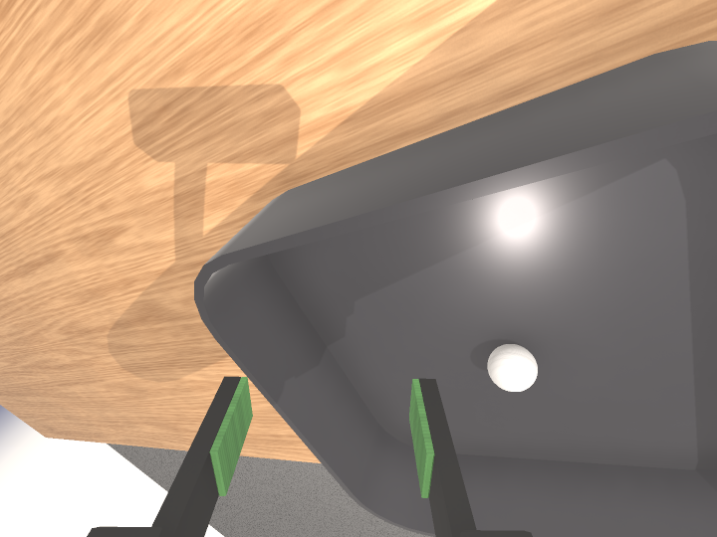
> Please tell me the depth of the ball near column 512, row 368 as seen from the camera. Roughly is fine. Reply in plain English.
Roughly 23 centimeters from the viewpoint.
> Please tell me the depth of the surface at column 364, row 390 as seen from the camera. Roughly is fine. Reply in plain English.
Roughly 35 centimeters from the viewpoint.
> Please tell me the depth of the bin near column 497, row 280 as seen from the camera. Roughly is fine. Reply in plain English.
Roughly 23 centimeters from the viewpoint.
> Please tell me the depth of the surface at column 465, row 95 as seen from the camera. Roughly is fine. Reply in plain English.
Roughly 18 centimeters from the viewpoint.
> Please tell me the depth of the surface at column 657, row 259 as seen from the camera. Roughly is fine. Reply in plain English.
Roughly 19 centimeters from the viewpoint.
